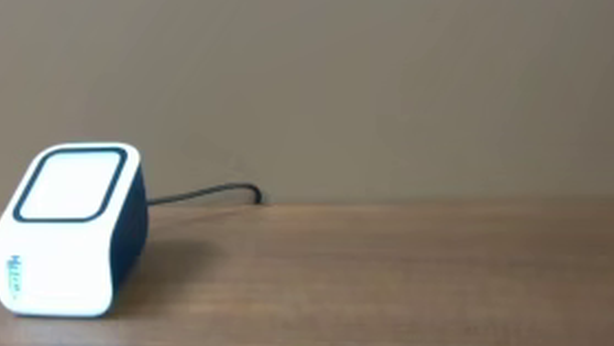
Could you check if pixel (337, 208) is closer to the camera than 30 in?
yep
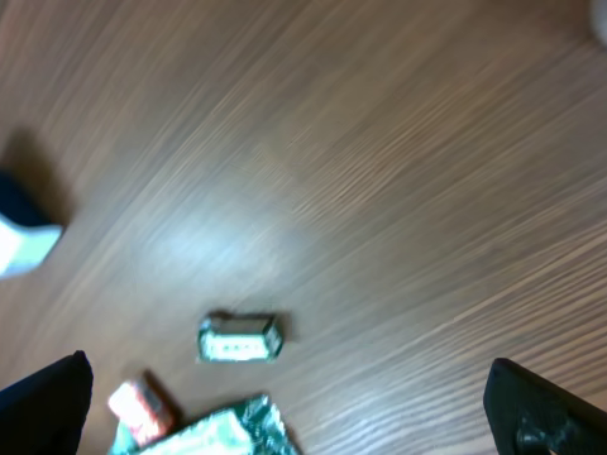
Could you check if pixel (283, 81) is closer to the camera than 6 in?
nope
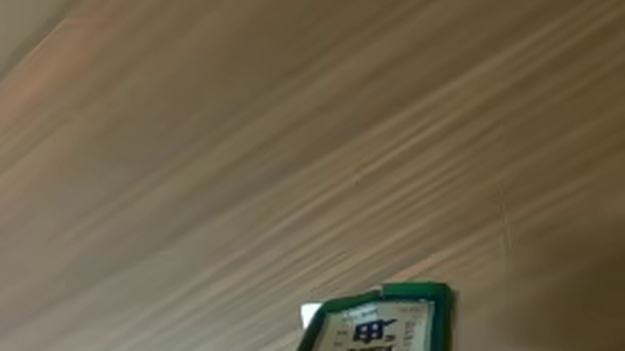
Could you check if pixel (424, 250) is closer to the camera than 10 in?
yep
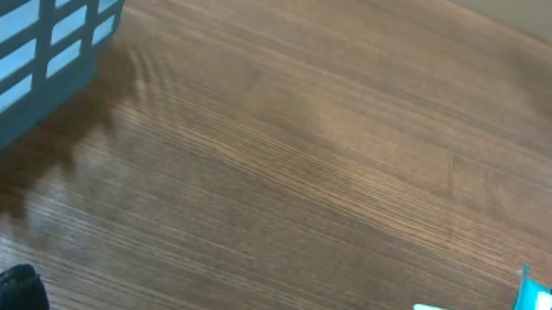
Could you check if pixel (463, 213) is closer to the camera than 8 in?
nope
